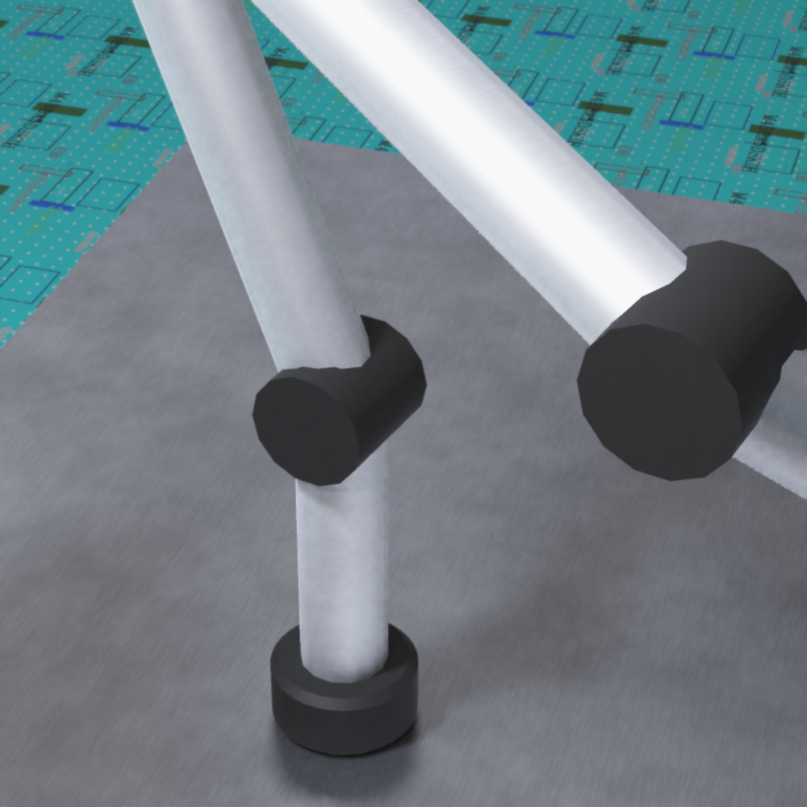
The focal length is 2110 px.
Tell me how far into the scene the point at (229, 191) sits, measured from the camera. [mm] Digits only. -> 866
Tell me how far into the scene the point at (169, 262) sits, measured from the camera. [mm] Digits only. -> 1379
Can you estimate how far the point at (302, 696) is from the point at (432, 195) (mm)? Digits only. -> 558
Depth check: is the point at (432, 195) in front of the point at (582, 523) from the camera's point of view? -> nope
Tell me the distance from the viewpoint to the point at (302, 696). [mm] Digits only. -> 979
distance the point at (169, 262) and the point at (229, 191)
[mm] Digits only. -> 520
